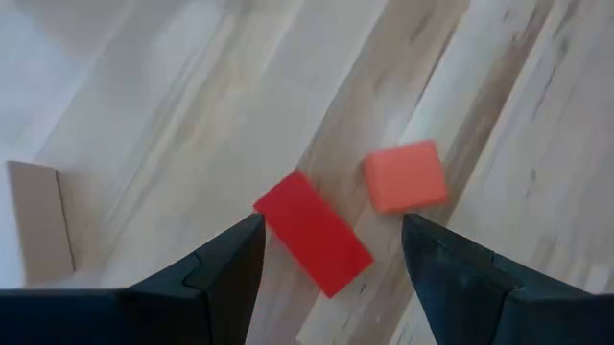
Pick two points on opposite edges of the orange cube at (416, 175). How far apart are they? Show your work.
Physical span: about 3.6 cm
Endpoints: (367, 185), (444, 170)
Span in pixels = sqrt((444 - 367)^2 + (185 - 170)^2) = 78 px
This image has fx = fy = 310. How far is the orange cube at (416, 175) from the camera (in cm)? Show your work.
Depth = focal length * physical span / span in pixels = 310 * 3.6 / 78 = 14.3 cm
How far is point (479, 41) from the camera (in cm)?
18.2
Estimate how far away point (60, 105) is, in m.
0.180
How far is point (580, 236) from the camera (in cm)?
16.9
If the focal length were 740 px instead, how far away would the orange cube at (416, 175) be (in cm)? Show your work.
Depth = focal length * physical span / span in pixels = 740 * 3.6 / 78 = 34.2 cm
